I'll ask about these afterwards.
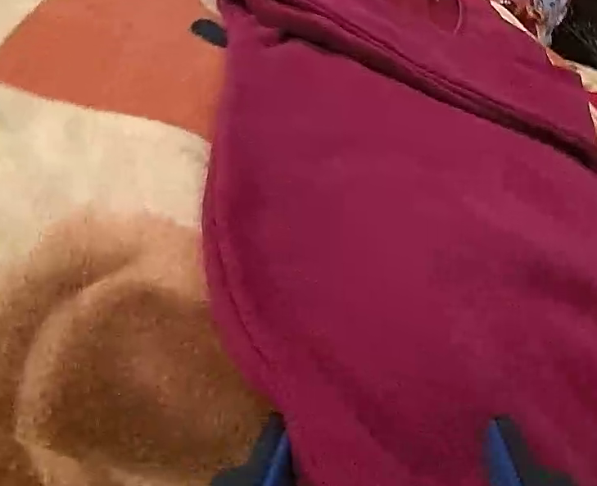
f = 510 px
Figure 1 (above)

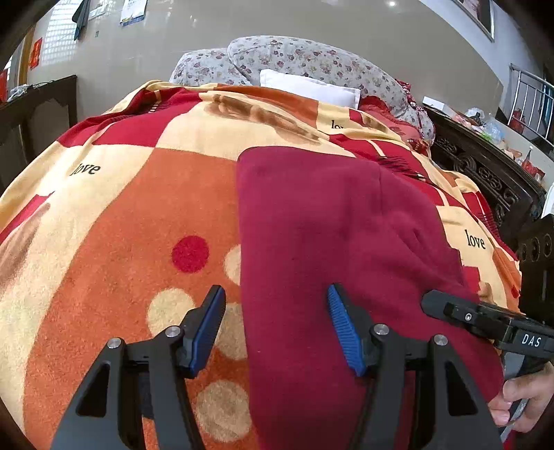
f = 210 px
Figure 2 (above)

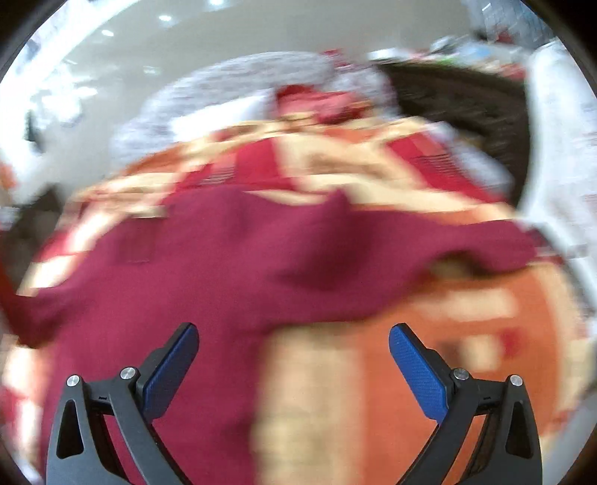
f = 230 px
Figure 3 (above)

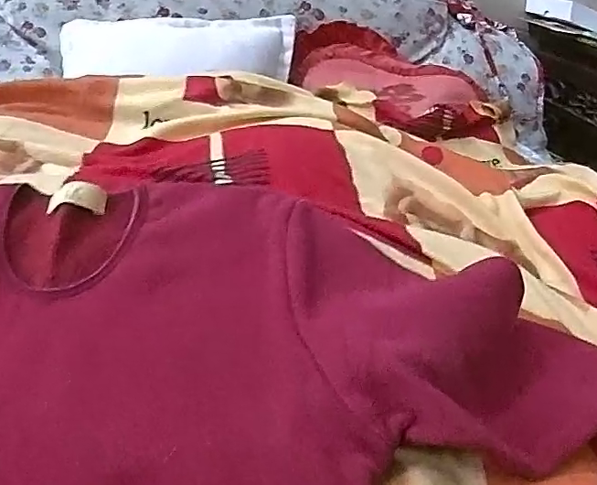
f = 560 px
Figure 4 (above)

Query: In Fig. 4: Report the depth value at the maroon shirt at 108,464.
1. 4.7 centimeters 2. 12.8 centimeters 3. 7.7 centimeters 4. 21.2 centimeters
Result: 4.
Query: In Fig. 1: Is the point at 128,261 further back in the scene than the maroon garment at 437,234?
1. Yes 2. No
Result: 2.
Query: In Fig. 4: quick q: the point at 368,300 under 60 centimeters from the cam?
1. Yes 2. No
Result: 1.
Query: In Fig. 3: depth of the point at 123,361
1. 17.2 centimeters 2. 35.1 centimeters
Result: 1.
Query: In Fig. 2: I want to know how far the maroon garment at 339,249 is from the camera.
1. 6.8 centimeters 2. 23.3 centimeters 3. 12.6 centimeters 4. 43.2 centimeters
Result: 3.
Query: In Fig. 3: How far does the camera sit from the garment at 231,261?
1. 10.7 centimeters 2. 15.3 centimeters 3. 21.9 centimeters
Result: 3.
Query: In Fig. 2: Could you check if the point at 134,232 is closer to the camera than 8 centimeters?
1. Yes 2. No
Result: 2.
